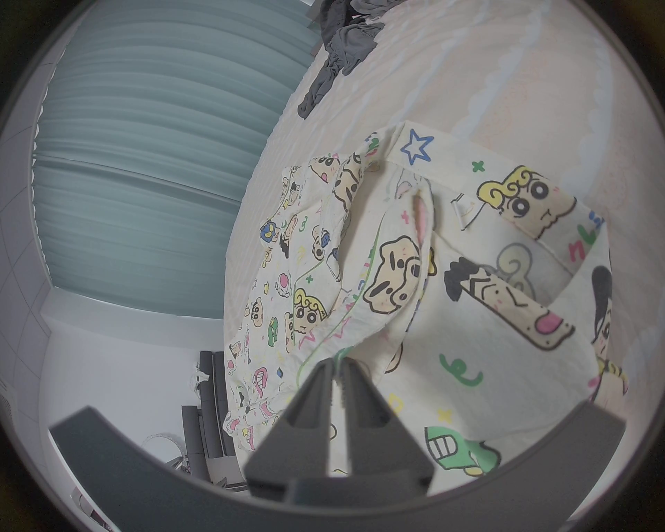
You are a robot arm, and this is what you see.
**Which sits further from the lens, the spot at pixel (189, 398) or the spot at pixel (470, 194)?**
spot at pixel (189, 398)

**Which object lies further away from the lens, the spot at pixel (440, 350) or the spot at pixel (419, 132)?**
spot at pixel (419, 132)

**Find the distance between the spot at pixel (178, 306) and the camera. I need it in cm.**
174.6

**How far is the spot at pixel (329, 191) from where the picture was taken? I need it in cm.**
15.9

